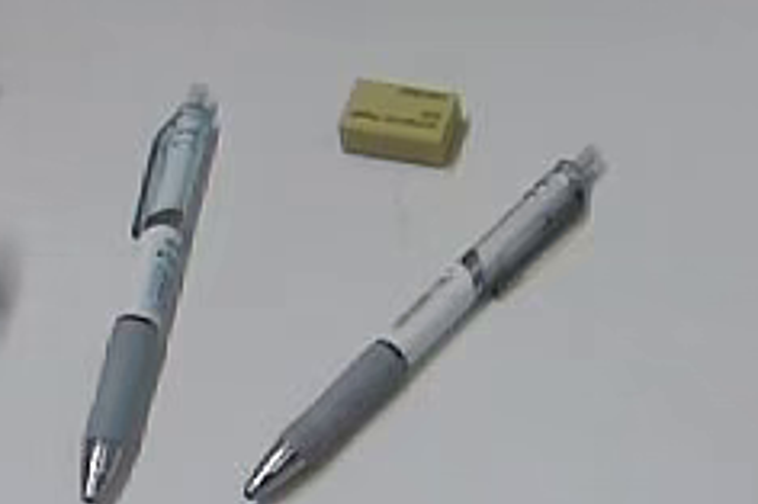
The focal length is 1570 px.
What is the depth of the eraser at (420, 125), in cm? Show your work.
True span: about 3.5 cm
Edge pixels: (345, 113), (463, 133)
Span in the image = sqrt((463 - 345)^2 + (133 - 113)^2) = 120 px
Depth = focal length * true span / span in the image = 1570 * 3.5 / 120 = 45.8 cm
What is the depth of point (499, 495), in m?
0.393
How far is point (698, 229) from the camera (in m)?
0.447
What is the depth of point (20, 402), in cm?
41.2
